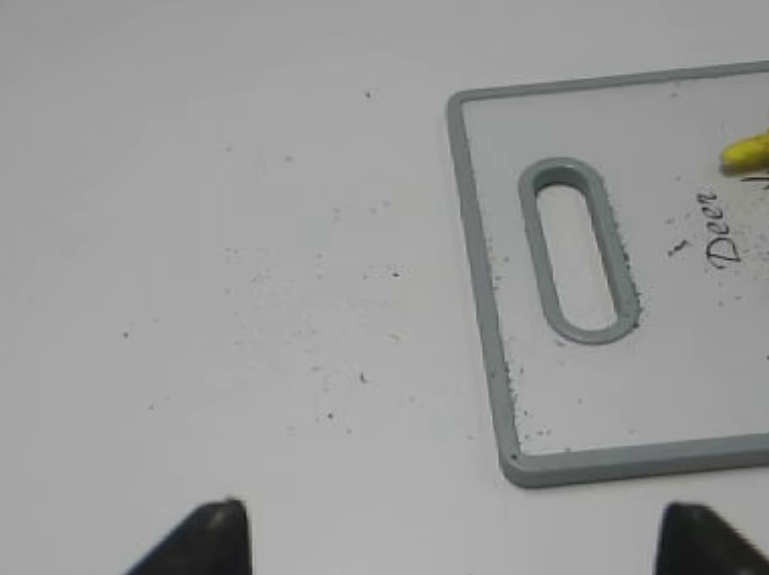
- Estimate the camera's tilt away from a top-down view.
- 40°
